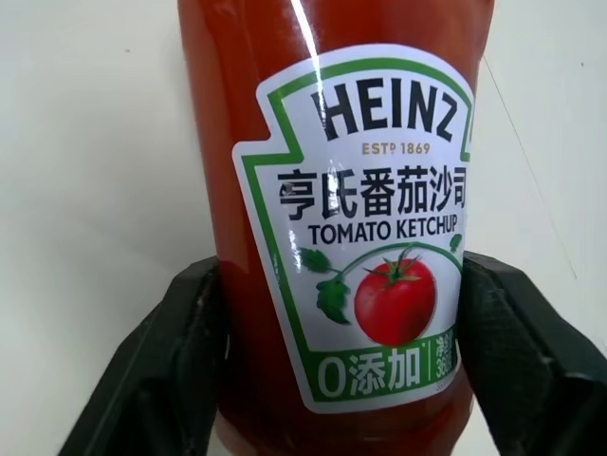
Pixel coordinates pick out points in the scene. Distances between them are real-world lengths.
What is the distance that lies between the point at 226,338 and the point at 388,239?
0.040 meters

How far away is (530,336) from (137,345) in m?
0.064

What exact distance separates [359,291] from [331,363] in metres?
0.014

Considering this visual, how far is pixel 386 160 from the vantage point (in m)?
0.065

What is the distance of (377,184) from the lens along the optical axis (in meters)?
0.065

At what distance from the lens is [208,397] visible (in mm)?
69

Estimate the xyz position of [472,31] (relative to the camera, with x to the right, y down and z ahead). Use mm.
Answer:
(34, -39, 73)

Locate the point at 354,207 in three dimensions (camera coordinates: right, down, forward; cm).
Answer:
(0.9, -0.4, 6.4)

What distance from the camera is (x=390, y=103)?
0.064 m

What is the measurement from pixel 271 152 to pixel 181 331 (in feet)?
0.108

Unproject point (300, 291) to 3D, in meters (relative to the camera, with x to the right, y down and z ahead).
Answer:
(0.000, 0.011, 0.066)

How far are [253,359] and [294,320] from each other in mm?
13

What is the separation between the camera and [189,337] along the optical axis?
61 millimetres

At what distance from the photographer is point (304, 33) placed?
61 millimetres

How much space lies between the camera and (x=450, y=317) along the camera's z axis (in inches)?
2.95

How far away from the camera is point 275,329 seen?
2.69 inches

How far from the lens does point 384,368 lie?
0.223 ft
